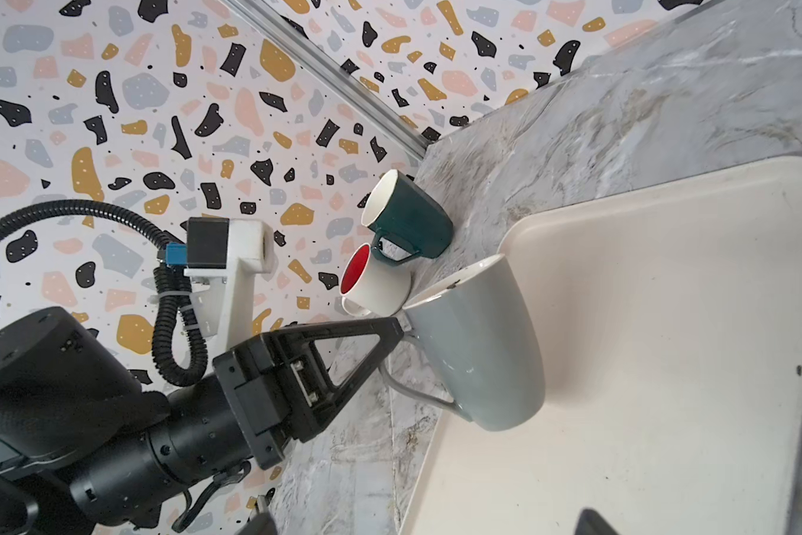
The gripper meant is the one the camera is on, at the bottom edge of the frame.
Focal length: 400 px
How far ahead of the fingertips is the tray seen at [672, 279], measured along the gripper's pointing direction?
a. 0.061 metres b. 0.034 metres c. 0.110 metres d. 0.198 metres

d.

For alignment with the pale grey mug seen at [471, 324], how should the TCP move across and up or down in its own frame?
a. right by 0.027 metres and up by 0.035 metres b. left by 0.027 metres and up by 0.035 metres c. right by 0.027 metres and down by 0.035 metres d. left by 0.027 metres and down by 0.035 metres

c.

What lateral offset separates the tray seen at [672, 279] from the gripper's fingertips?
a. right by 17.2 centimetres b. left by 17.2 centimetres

a.

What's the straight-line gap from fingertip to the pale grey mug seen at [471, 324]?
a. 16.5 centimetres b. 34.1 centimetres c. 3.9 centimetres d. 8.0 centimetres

a.

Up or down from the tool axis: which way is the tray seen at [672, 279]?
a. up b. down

b.

